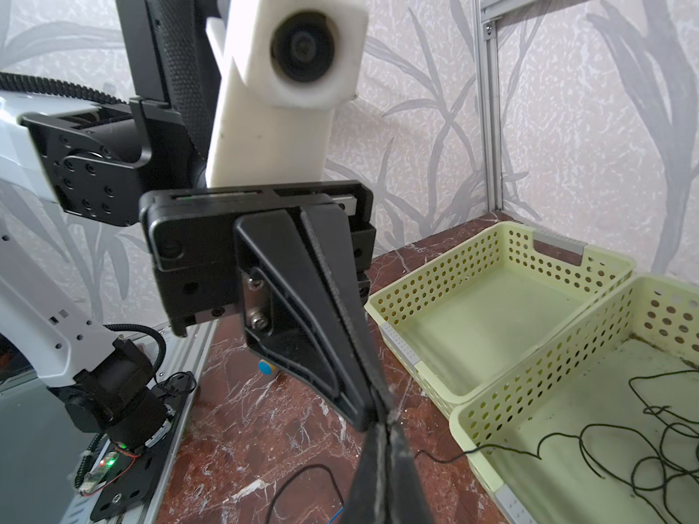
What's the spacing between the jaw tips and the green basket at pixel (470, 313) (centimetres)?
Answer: 40.3 centimetres
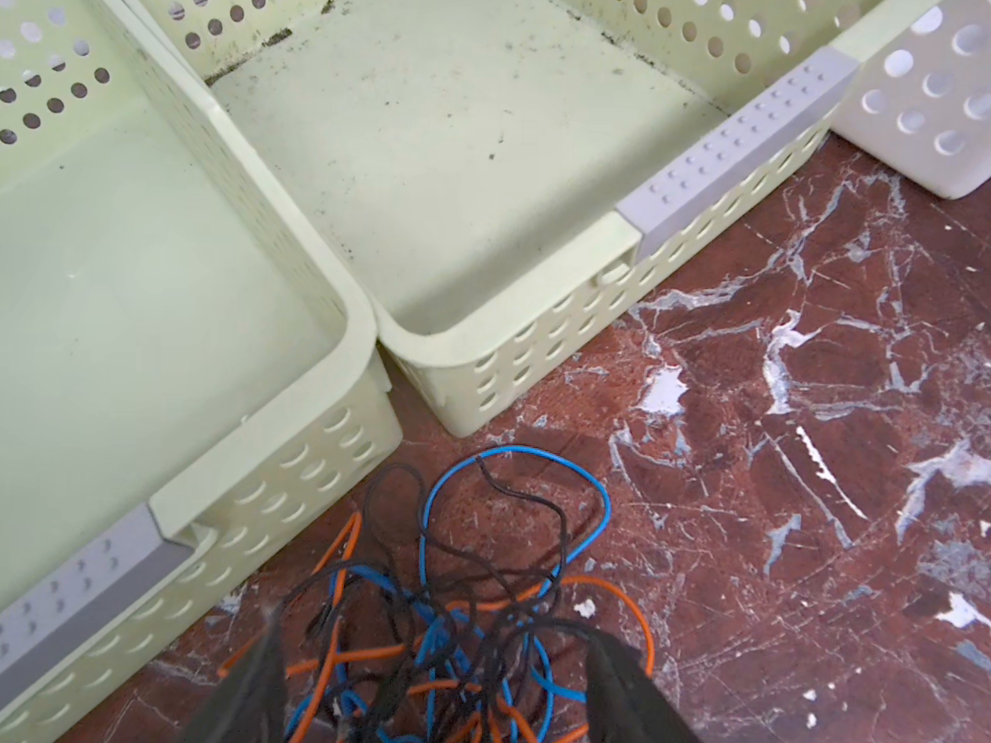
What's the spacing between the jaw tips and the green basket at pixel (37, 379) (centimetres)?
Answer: 23.4 centimetres
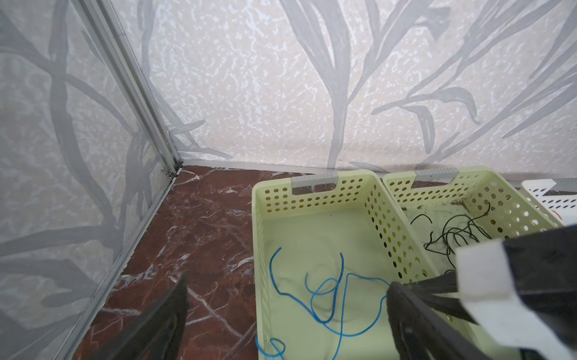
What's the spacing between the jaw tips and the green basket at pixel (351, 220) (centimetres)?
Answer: 30.1 centimetres
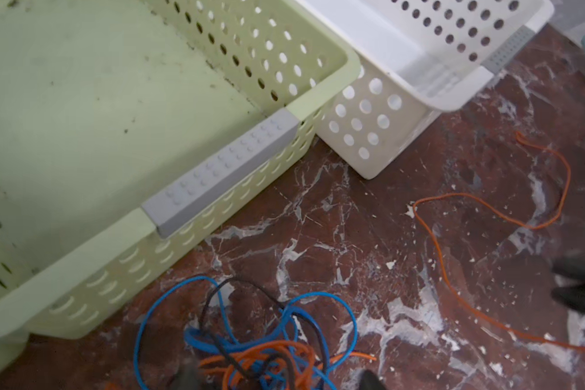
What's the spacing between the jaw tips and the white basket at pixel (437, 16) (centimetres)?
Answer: 36.6 centimetres
